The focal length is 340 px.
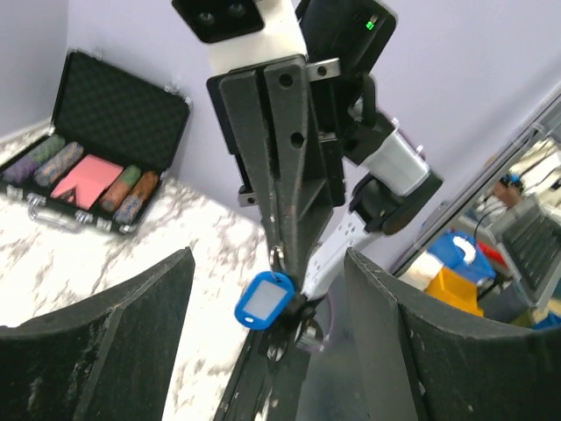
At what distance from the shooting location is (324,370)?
0.738 metres

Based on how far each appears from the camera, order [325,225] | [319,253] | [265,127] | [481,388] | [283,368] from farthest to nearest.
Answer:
1. [283,368]
2. [319,253]
3. [325,225]
4. [265,127]
5. [481,388]

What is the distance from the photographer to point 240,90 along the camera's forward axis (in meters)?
0.193

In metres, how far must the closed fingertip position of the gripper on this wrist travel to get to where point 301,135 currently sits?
0.078

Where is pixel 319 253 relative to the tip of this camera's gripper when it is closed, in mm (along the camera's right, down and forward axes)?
(76, 54, 501)

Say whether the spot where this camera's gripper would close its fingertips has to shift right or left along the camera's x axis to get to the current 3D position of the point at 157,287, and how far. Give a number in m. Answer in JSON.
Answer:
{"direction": "left", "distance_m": 0.033}

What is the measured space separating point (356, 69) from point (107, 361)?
270mm

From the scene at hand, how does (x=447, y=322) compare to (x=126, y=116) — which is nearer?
(x=447, y=322)

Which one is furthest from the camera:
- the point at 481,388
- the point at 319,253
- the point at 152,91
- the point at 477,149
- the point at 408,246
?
the point at 408,246

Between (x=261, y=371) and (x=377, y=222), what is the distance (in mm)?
378

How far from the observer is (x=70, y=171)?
0.795 meters

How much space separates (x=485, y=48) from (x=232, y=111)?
2.202 feet

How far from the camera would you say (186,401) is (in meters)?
0.583

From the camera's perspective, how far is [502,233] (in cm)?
70.1

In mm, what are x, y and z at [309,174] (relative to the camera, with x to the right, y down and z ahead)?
(18, -26, 224)

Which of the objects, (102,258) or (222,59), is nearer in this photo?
(222,59)

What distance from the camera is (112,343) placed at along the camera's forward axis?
8.0cm

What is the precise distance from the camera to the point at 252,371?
26.34 inches

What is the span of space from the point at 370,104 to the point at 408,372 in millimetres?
269

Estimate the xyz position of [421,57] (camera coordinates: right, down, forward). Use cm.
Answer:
(28.0, -31.8, 68.9)

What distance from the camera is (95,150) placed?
2.850 feet

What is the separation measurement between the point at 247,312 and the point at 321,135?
4.71 inches

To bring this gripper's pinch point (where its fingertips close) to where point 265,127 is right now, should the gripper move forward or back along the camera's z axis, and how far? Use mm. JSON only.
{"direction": "forward", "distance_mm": 47}

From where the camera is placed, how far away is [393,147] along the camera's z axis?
1.337 feet

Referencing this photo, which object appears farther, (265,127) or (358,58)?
(358,58)

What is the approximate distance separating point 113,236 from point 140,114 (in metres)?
0.315

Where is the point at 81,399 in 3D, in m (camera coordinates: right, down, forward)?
(-0.041, 0.037, 0.069)
